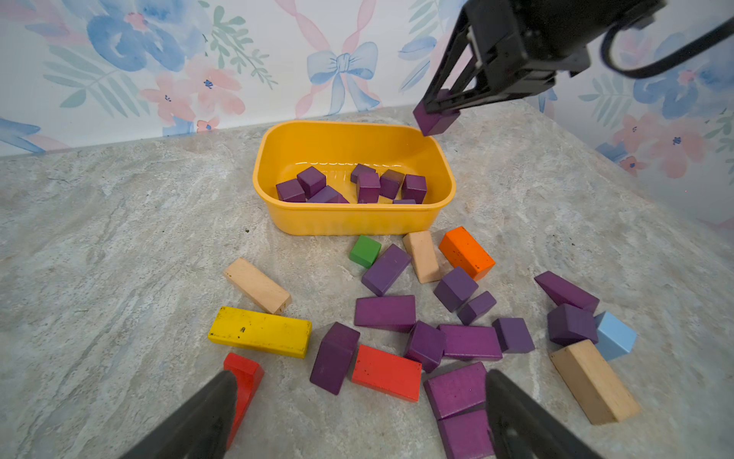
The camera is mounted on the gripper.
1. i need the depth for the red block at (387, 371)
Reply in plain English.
The range from the camera to the red block at (387, 371) is 9.1 inches.
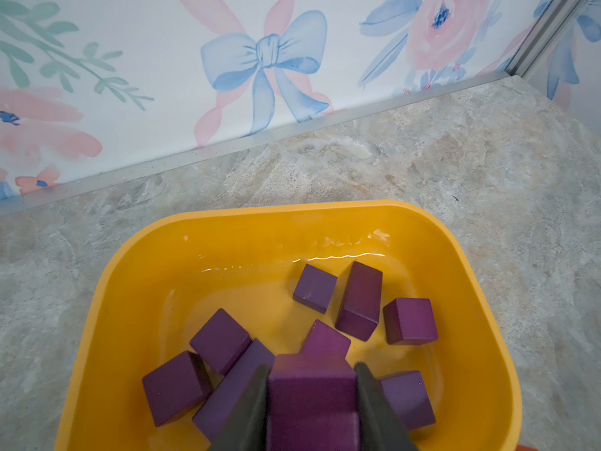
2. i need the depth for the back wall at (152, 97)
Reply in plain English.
The range from the camera to the back wall at (152, 97) is 10.4 inches.
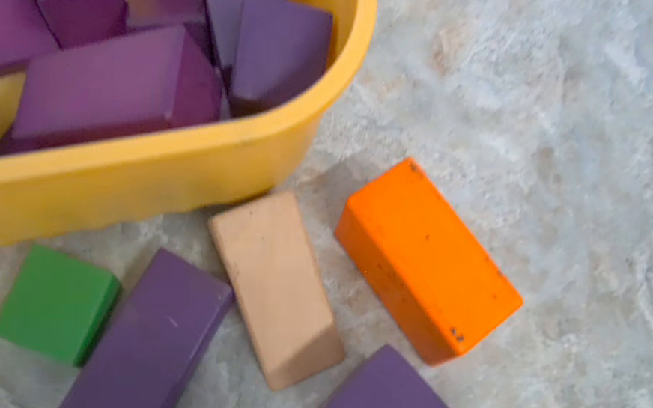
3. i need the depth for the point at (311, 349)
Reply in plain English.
The range from the camera to the point at (311, 349) is 6.7 inches.
